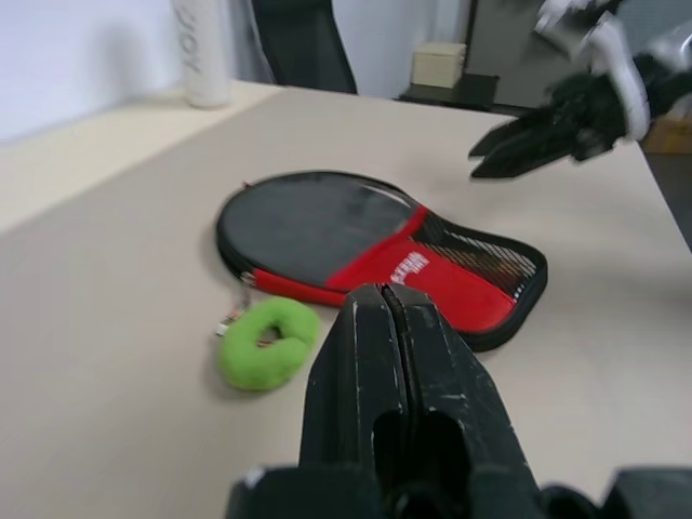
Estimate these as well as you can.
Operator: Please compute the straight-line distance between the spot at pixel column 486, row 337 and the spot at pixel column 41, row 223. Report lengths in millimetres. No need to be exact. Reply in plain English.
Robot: The spot at pixel column 486, row 337 and the spot at pixel column 41, row 223 sit about 399mm from each other.
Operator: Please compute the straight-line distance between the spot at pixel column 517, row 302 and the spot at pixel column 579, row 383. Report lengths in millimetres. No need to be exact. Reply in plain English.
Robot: The spot at pixel column 517, row 302 and the spot at pixel column 579, row 383 sit about 63mm from each other.
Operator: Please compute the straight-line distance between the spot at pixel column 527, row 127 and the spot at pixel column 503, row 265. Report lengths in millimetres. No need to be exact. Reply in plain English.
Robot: The spot at pixel column 527, row 127 and the spot at pixel column 503, row 265 sit about 128mm from each other.
